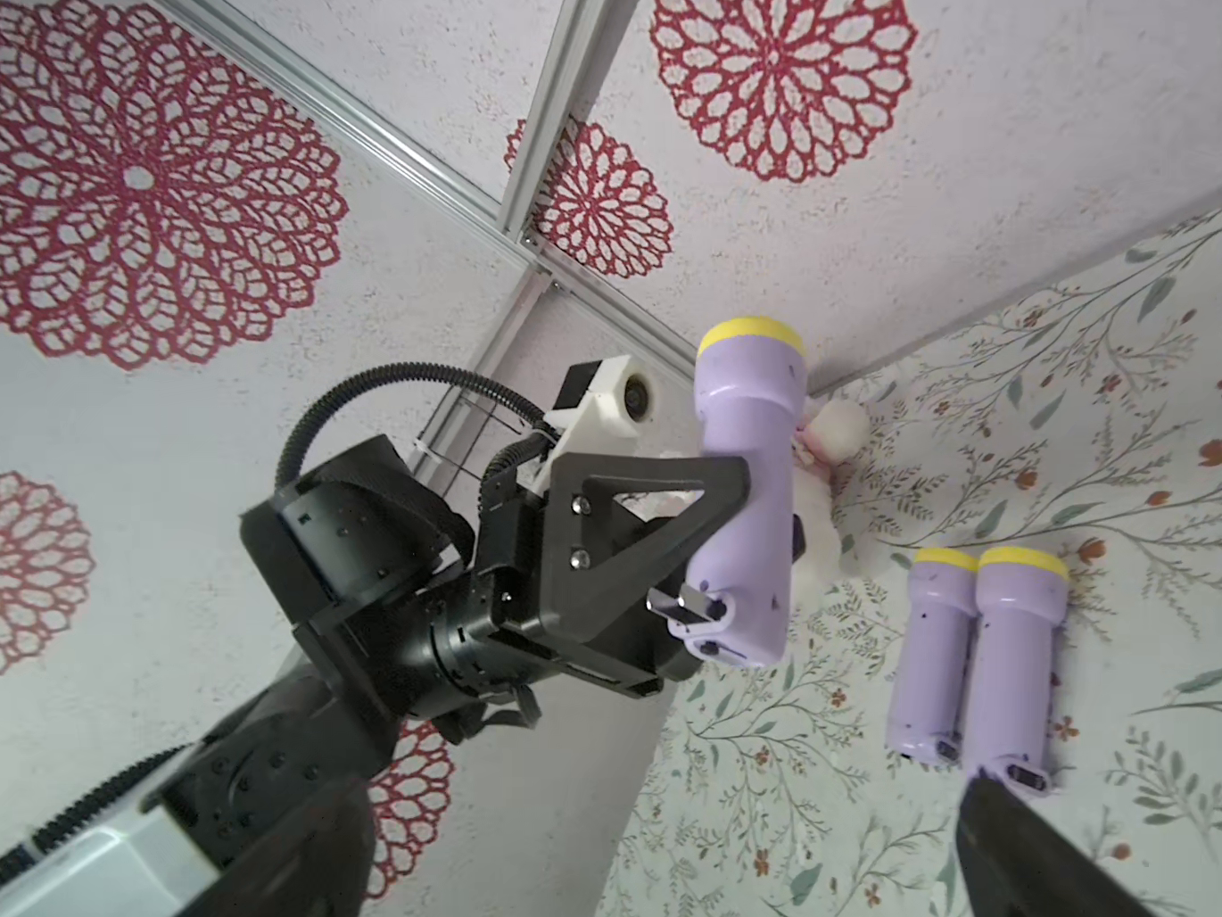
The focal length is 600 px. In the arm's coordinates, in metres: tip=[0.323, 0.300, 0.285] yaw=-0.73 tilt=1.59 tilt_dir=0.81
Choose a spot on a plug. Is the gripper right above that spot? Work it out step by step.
Plug: pixel (683, 607)
Going straight down, the gripper lands: below the picture
Gap right in the picture ≈ -0.023 m
Gap up in the picture ≈ 0.093 m
Picture right, in the arm's axes = (cos(yaw), sin(yaw)) = (cos(-0.73), sin(-0.73)) = (0.745, -0.667)
Picture up, in the arm's axes = (-sin(yaw), cos(yaw)) = (0.667, 0.745)
Move = gap right × picture right + gap up × picture up = -0.023 × (0.745, -0.667) + 0.093 × (0.667, 0.745) = (0.045, 0.085) m
Target = tip + move = (0.323, 0.300) + (0.045, 0.085) = (0.368, 0.385) m
Distance to move = √(0.045² + 0.085²) = 0.096 m
Lined up (within 0.02 m)? 0.096 ≥ 0.02, so no
